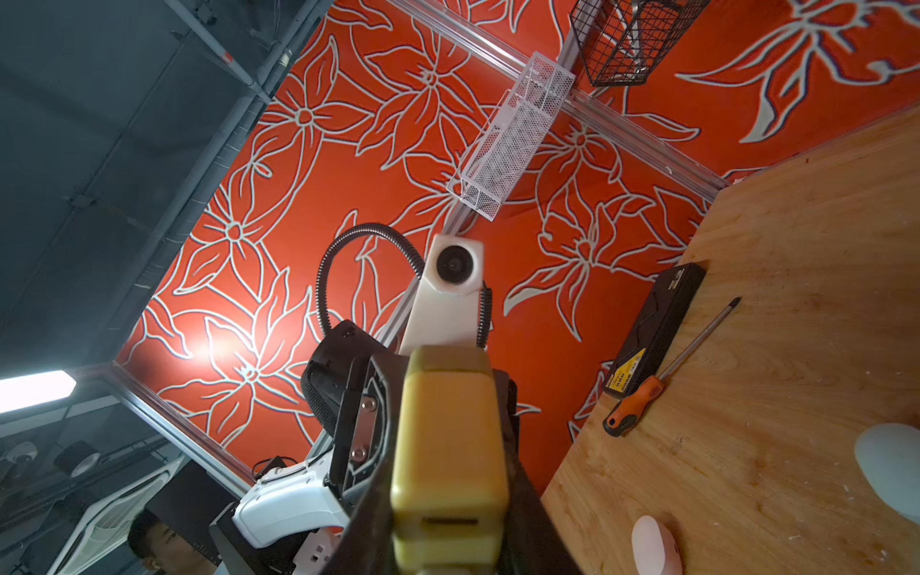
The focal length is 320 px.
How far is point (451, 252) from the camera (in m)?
0.19
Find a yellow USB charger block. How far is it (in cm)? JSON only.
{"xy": [448, 492], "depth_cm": 6.7}
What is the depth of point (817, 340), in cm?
32.4
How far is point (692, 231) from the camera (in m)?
0.70
